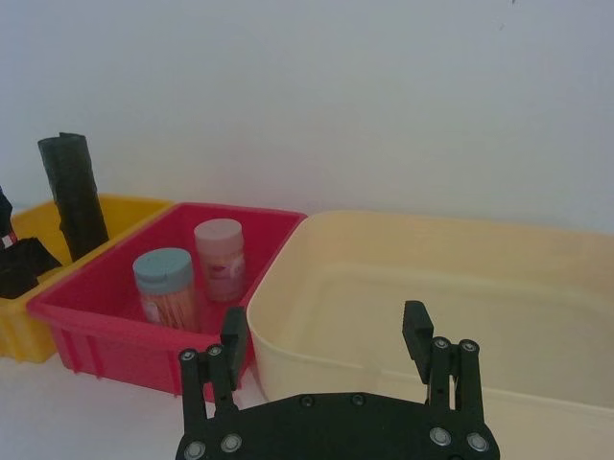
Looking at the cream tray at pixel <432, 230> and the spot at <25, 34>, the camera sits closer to the cream tray at pixel <432, 230>.
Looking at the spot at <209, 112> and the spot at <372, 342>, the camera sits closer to the spot at <372, 342>.
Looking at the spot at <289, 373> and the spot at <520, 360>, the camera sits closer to the spot at <289, 373>.
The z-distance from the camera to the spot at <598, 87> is 15.0 inches.
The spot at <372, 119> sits 17.9 inches from the camera.
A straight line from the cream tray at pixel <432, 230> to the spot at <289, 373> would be 9.8 inches long.
